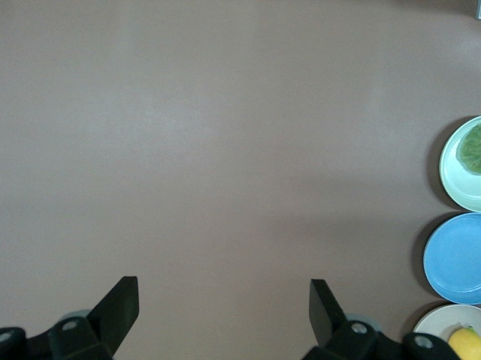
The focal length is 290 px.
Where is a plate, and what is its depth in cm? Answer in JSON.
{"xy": [453, 247], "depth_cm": 61.2}
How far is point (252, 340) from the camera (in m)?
0.65
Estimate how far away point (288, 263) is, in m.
0.63
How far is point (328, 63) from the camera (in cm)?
58.2
